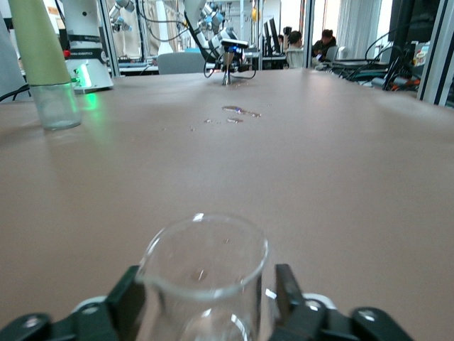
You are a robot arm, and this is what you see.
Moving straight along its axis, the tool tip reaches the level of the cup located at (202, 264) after 0.025 m.
